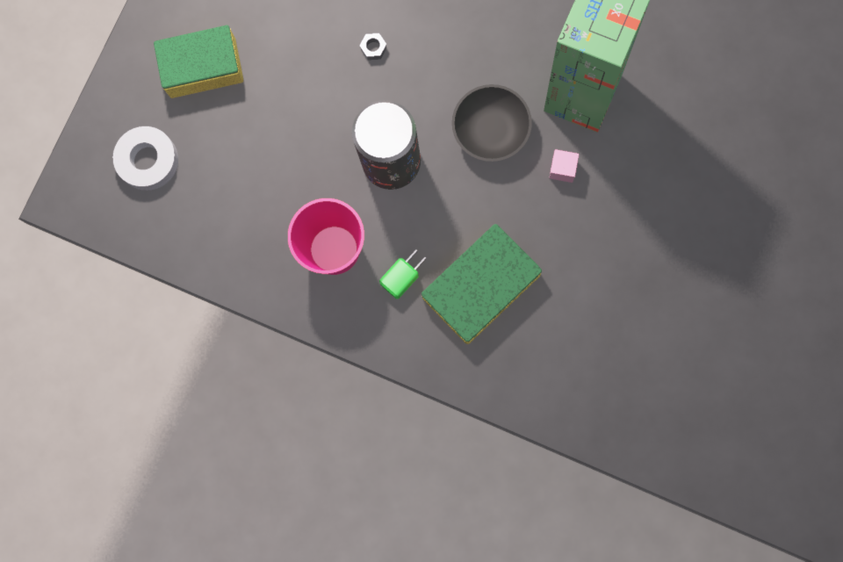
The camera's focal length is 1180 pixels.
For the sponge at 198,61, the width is 0.09 meters.
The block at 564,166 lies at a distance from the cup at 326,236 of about 0.27 meters.
